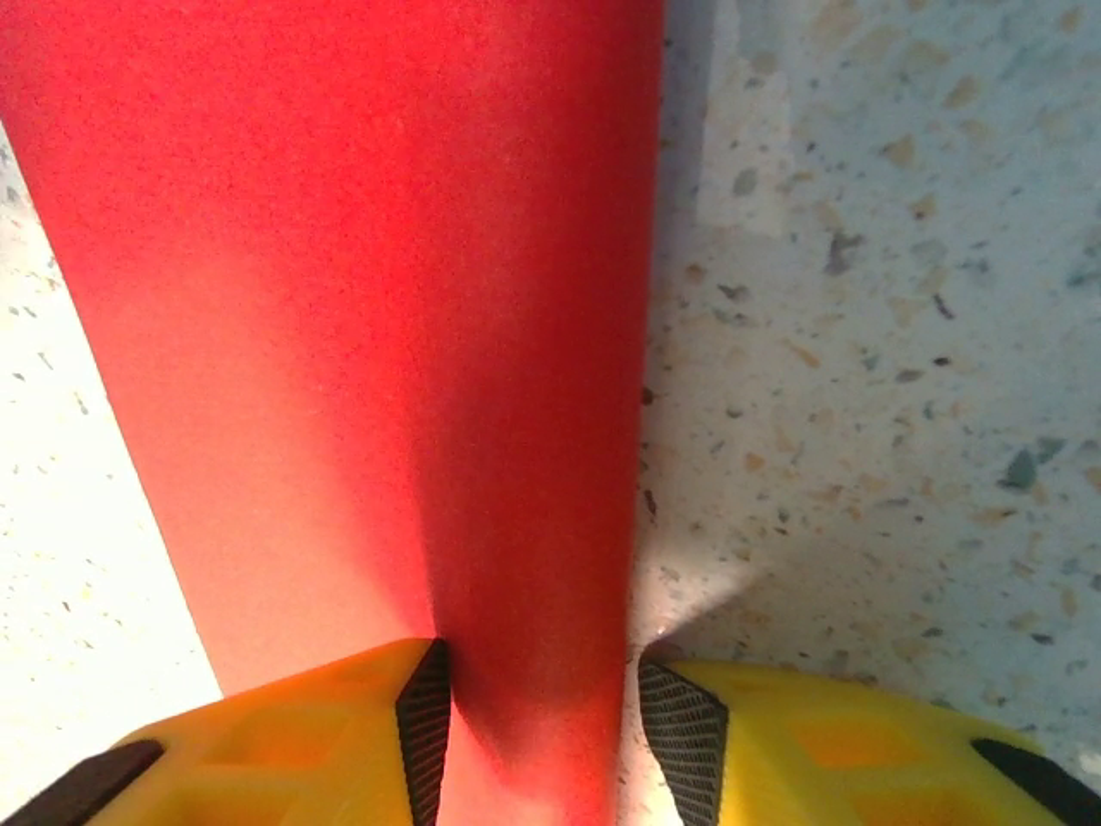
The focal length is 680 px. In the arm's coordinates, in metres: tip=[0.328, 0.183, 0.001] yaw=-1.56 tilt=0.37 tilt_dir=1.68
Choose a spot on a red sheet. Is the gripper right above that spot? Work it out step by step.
Red sheet: pixel (350, 224)
Going straight down, the gripper lands at: (563, 670)
Error right in the picture ≈ -0.024 m
Error up in the picture ≈ 0.059 m
Picture right, in the arm's axes = (cos(yaw), sin(yaw)) = (cos(-1.56), sin(-1.56)) = (0.011, -1.000)
Picture up, in the arm's axes = (-sin(yaw), cos(yaw)) = (1.000, 0.011)
Move = error right * picture right + error up * picture up = -0.024 * (0.011, -1.000) + 0.059 * (1.000, 0.011) = (0.059, 0.025) m
Goal = tip + move = (0.328, 0.183) + (0.059, 0.025) = (0.387, 0.208) m
Length of the move = sqrt(0.059^2 + 0.025^2) = 0.064 m
Lined up (within 0.02 m)? 0.064 >= 0.02, so no
